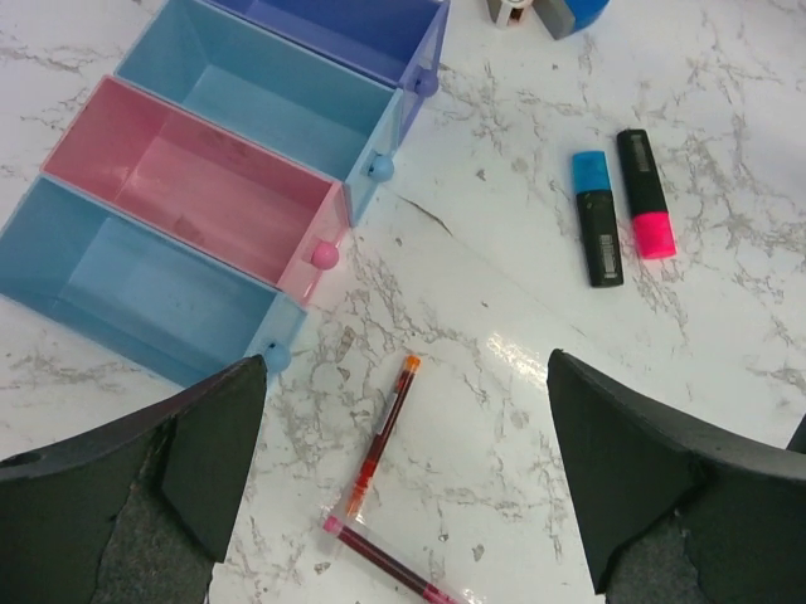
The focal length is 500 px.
Depth estimate for the purple container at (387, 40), please. Roughly is fine. -> 383 mm
Depth estimate for the pink bin at (219, 194), please. Roughly is fine. -> 367 mm
Depth estimate for the light blue bin at (155, 301), please. Roughly is fine. -> 351 mm
